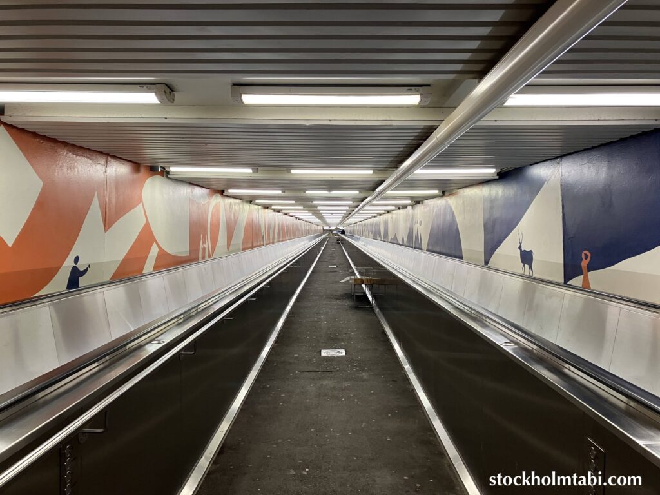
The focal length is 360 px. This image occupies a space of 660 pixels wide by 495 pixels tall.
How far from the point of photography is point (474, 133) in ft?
15.5

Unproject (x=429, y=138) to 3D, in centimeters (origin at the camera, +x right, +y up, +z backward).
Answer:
(119, 130, -432)

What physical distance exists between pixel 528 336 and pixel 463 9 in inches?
83.6

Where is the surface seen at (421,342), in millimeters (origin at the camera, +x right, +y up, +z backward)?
(1210, -1261, -4793)

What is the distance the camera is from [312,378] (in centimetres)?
509

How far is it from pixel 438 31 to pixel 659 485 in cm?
262

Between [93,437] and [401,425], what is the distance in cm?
304

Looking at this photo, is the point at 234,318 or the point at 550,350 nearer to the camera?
the point at 550,350

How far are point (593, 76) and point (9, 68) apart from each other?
4.82 m

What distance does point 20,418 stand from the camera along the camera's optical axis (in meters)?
1.43

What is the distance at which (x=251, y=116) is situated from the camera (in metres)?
4.08

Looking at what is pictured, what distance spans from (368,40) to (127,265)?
5.77m

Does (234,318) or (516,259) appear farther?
(516,259)

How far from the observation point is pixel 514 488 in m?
2.16

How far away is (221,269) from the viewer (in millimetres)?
7504

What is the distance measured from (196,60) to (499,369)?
321 cm

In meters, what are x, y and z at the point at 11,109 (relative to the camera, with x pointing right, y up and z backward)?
(-3.41, 1.48, -3.88)

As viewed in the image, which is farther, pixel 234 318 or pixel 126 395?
pixel 234 318

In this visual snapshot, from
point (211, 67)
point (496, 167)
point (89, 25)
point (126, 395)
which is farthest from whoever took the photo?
point (496, 167)

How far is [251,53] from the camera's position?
2.74 metres

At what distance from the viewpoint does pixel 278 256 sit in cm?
1412

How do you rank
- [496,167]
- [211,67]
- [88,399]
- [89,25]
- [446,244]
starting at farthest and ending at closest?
[446,244], [496,167], [211,67], [89,25], [88,399]

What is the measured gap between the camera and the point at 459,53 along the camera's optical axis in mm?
2764
